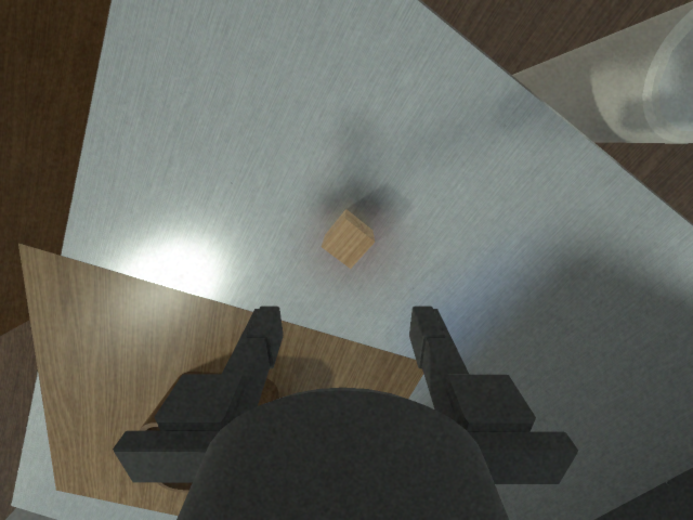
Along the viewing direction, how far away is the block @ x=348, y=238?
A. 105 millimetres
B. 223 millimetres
B
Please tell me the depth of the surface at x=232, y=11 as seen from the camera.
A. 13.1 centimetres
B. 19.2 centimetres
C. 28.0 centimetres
B
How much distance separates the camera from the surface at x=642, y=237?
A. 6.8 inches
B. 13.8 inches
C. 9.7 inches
C
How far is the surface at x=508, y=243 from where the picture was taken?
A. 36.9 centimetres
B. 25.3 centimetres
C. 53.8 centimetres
B
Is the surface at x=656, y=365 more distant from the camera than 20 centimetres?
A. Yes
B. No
A
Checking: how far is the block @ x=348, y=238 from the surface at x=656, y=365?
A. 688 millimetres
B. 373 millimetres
B
